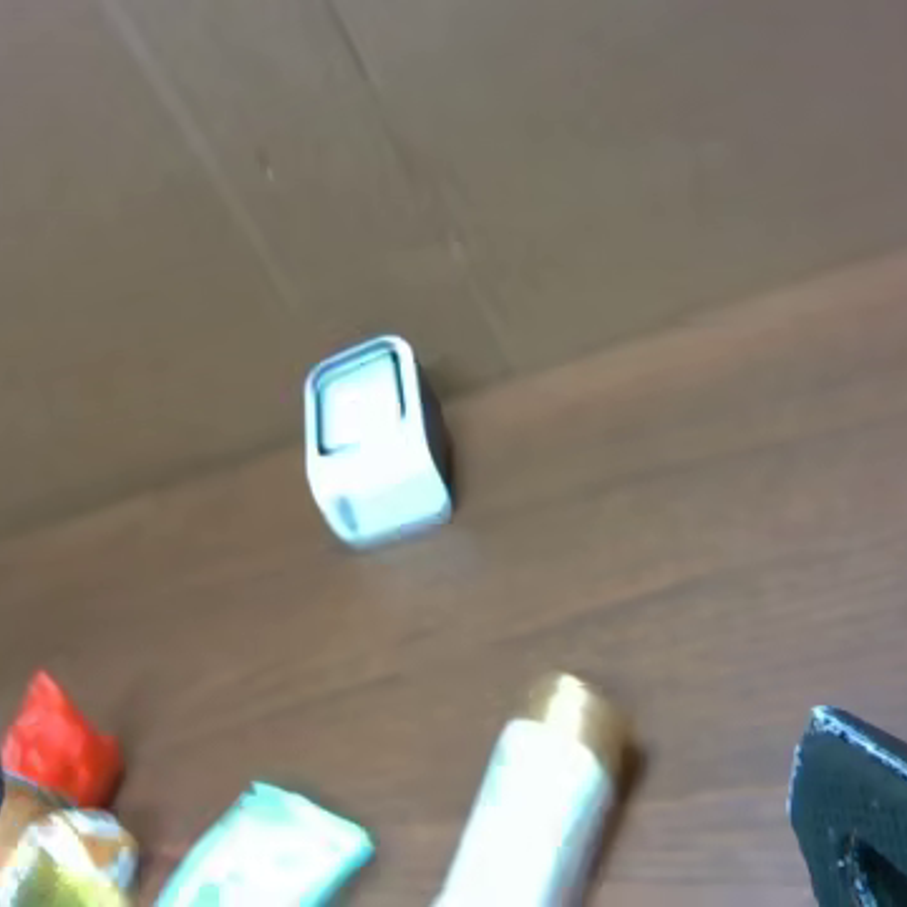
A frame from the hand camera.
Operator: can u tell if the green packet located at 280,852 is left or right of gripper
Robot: The lateral correction needed for the green packet located at 280,852 is to the left.
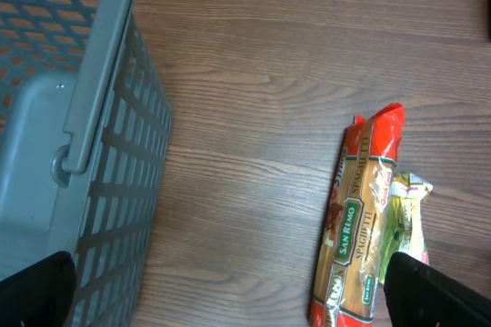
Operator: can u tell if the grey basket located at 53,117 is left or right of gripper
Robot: The lateral correction needed for the grey basket located at 53,117 is to the left.
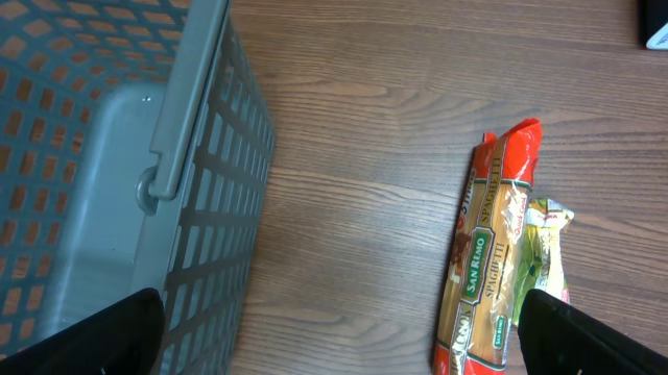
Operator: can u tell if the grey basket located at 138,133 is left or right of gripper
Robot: The lateral correction needed for the grey basket located at 138,133 is to the left.
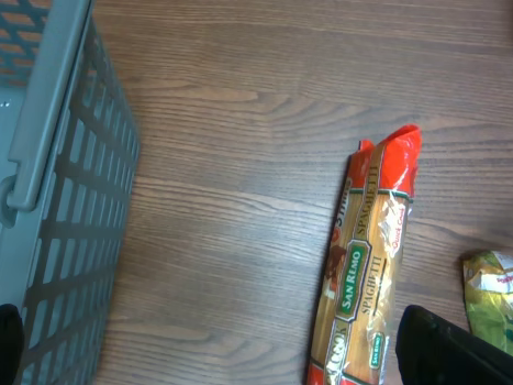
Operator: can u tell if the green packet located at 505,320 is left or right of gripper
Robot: The lateral correction needed for the green packet located at 505,320 is to the right.
